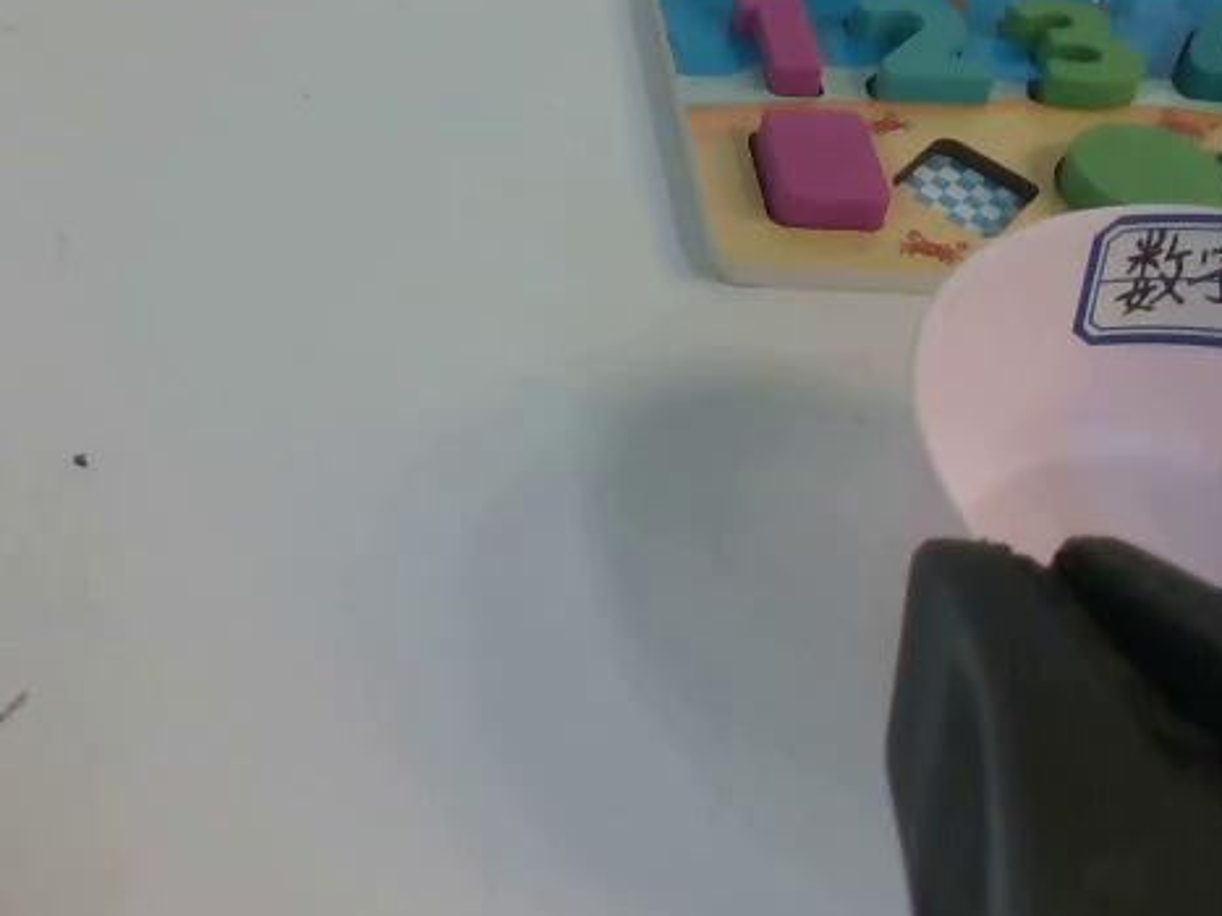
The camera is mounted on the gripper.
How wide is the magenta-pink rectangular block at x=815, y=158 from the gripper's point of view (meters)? It's about 0.026 meters across.
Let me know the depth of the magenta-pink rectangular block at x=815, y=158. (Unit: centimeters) About 34.5 centimeters.
